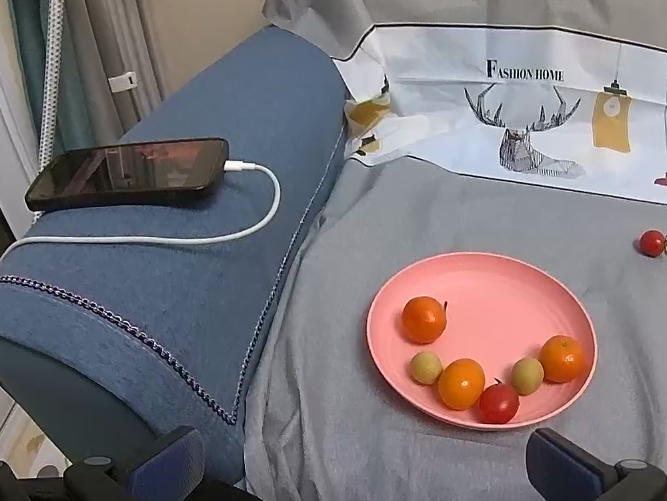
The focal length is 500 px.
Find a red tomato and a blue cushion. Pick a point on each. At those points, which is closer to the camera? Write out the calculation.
Red tomato: at (498, 403), depth ≈ 35.9 cm
Blue cushion: at (168, 327), depth ≈ 28.5 cm
Compare the depths: 28.5 < 35.9
Closer to the camera: blue cushion
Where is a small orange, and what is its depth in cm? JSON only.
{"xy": [561, 355], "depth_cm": 38.0}
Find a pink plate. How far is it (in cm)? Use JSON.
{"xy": [505, 306], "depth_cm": 45.7}
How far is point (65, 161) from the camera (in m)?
0.350
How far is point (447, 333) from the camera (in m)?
0.438
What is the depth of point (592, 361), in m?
0.380
